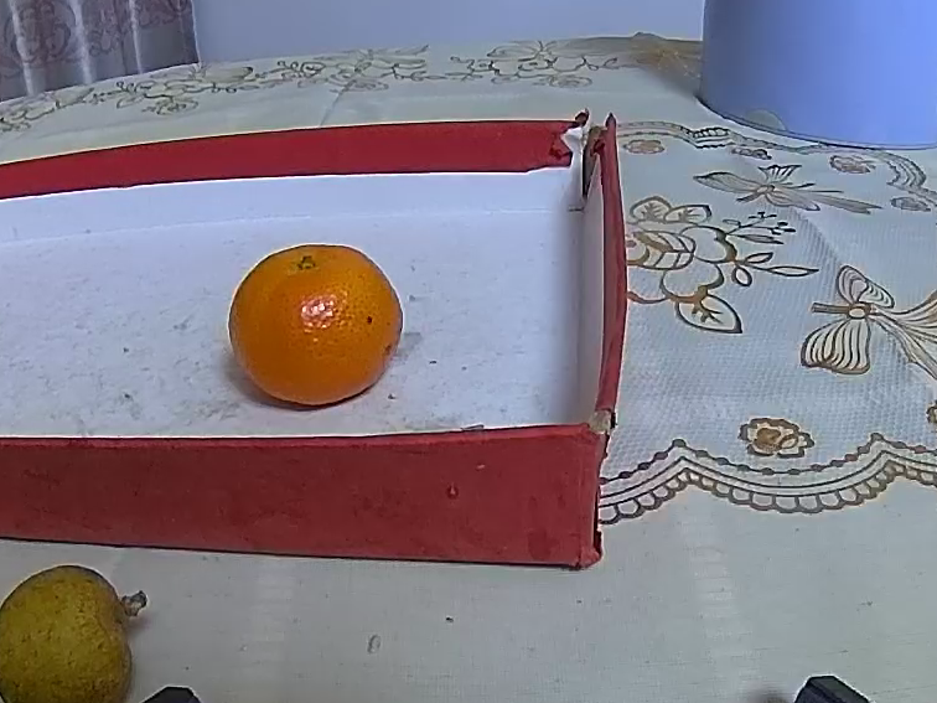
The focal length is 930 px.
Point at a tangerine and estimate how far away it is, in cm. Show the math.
Location: (315, 326)
Opposite edges: (228, 326), (400, 326)
Size in pixels = 400 - 228 = 172 px
True size ~ 4.3 cm
Depth = focal length * true size / size in pixels = 930 * 4.3 / 172 = 23.2 cm
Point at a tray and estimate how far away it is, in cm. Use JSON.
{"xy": [114, 494], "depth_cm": 17.6}
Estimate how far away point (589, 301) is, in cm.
25.0
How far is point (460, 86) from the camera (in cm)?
49.7
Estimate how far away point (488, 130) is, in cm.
30.8
